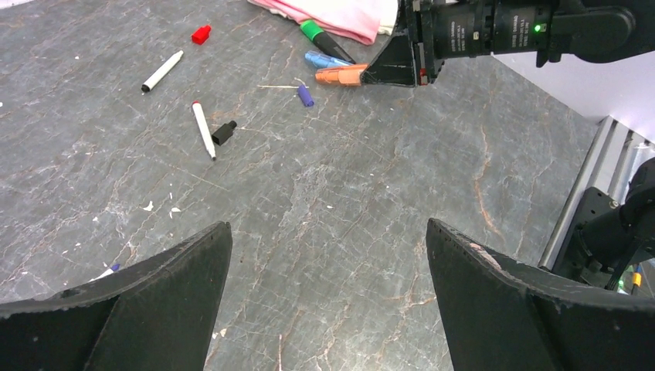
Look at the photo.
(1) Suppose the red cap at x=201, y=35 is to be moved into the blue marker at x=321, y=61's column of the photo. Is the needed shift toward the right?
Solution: Yes
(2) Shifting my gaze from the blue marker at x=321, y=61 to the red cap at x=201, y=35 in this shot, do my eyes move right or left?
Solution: Left
